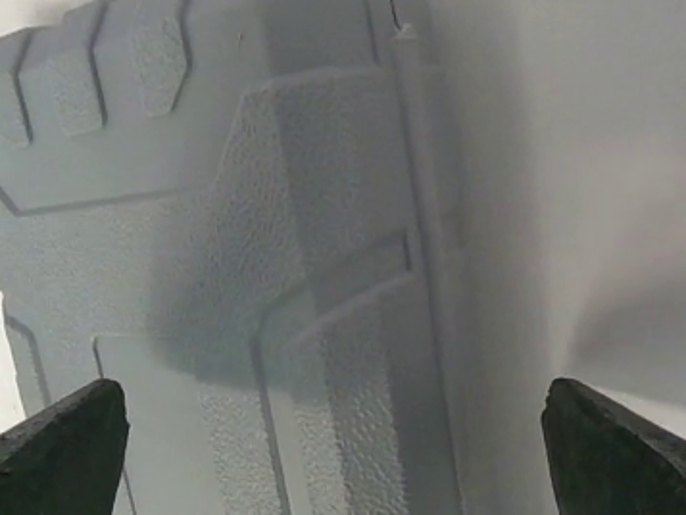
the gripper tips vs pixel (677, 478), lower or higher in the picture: higher
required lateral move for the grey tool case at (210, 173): left
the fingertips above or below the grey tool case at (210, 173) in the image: below
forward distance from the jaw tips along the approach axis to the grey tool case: 2.2 centimeters
